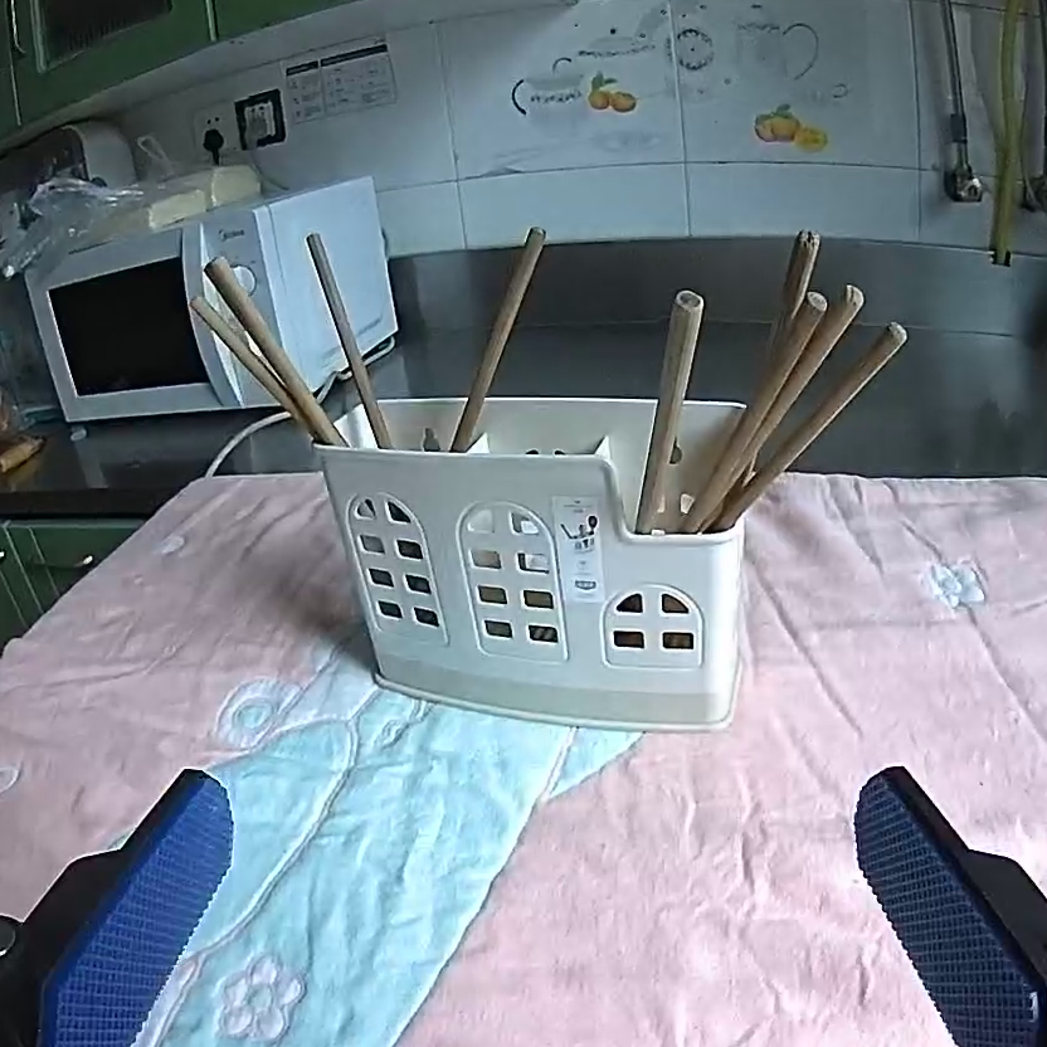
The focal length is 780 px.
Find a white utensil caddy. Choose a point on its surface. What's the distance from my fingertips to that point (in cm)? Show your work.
Where the fingertips would meet: pixel (543, 773), depth ≈ 12.9 cm
White utensil caddy: pixel (509, 585), depth ≈ 34.6 cm
Ahead = object depth - fingertip depth = 34.6 - 12.9 = 21.7 cm
Right of the fingertips ≈ -1.4 cm
Down from the fingertips ≈ -2.5 cm
Total distance = √(ahead² + right² + down²) = √(21.7² + (-1.4)² + (-2.5)²) = 21.9 cm
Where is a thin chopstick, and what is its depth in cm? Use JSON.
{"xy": [368, 398], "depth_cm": 36.4}
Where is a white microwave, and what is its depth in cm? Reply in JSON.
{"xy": [123, 336], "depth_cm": 88.1}
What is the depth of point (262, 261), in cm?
77.3
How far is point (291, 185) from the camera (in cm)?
107.5
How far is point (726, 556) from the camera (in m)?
0.316
